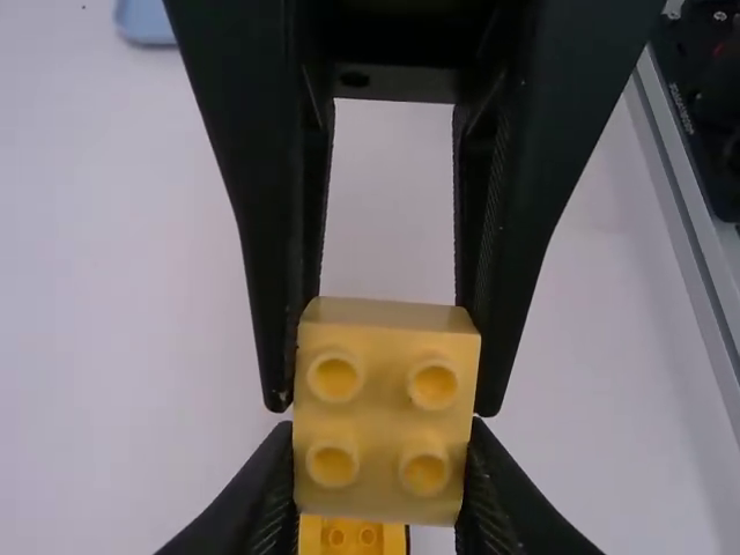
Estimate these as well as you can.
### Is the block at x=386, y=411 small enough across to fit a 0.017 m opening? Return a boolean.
false

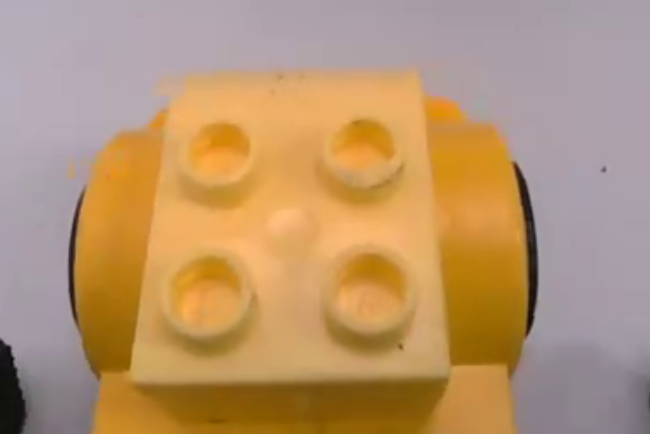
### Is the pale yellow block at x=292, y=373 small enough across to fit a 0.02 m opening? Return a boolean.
false

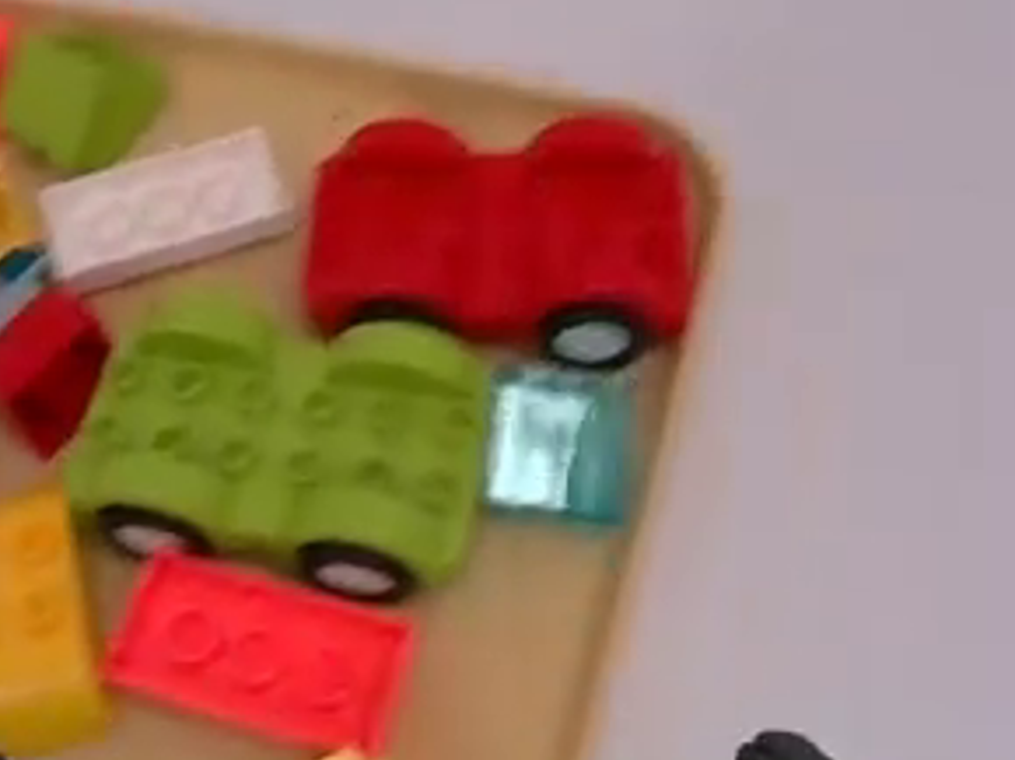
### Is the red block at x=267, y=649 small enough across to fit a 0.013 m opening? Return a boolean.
false

